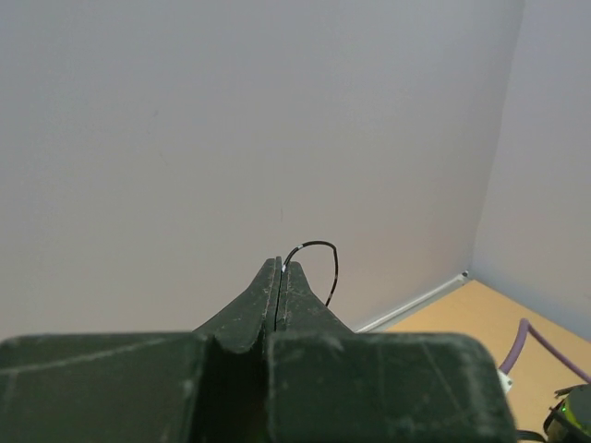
The spot at (410, 260) appears at a camera distance of 30.7 inches.
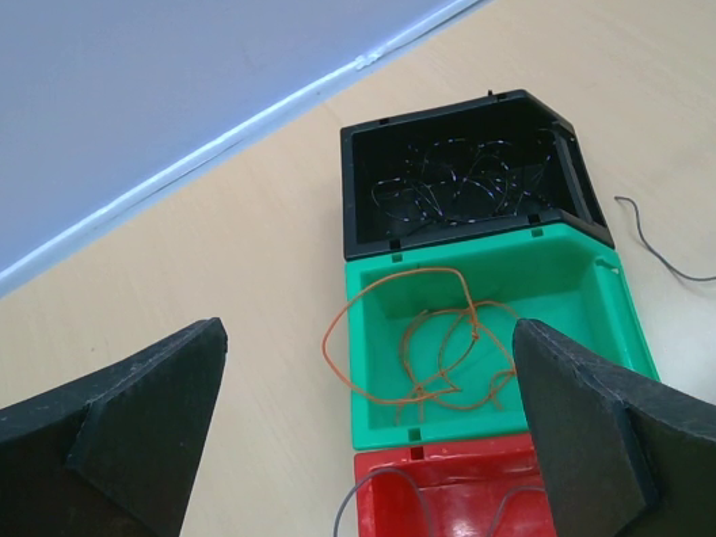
The spot at (552, 261) appears at a camera distance of 13.3 inches.
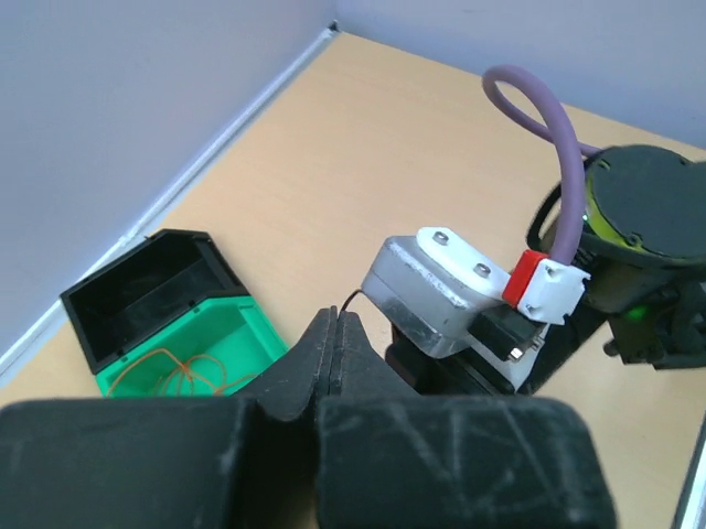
The spot at (292, 391) appears at a camera distance of 3.1 inches.
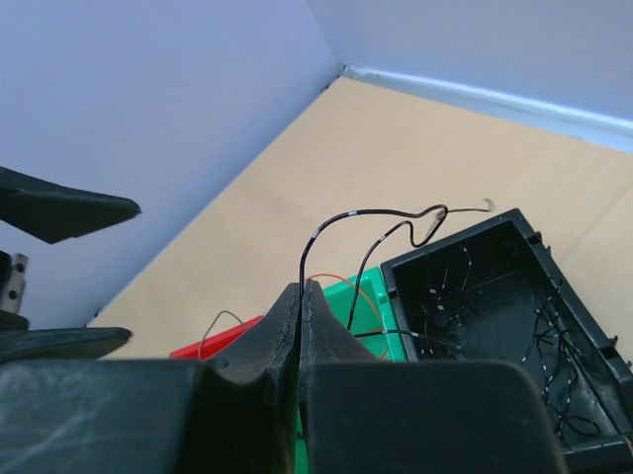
The spot at (399, 323) appears at a camera distance of 11.6 inches.
